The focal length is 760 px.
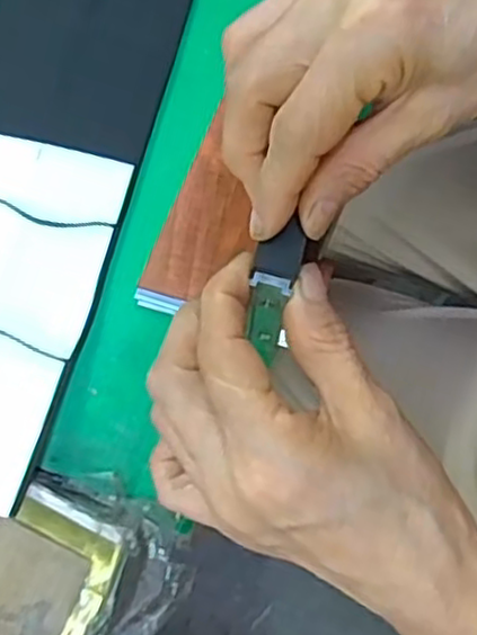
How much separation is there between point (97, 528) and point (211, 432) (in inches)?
3.82

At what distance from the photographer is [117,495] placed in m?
0.319

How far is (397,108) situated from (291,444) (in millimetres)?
102

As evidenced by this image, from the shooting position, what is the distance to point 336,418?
0.235m

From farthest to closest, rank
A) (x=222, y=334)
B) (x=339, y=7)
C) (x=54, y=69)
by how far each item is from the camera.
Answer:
(x=54, y=69) → (x=222, y=334) → (x=339, y=7)

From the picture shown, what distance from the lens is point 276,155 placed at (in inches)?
8.63

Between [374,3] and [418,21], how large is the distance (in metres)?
0.013

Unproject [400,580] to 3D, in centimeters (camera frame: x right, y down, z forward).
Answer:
(4.5, 7.2, 22.7)

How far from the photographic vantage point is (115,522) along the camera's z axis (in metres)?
0.308

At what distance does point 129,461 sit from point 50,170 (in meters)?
0.136

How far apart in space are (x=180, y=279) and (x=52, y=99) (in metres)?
0.115

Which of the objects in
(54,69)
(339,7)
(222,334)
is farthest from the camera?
(54,69)

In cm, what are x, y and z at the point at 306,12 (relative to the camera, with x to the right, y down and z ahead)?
(2.0, -8.9, 21.2)

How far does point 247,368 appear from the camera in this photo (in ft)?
0.745

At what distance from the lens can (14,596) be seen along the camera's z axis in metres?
0.316

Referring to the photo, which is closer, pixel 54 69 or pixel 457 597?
pixel 457 597

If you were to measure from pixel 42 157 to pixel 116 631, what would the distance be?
0.203m

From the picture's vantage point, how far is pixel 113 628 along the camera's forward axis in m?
0.311

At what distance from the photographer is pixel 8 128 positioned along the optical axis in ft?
1.162

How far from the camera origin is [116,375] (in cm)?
33.6

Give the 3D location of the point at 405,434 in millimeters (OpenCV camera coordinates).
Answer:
(50, 33, 235)

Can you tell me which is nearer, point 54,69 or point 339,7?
point 339,7

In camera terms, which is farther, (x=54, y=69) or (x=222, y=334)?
(x=54, y=69)
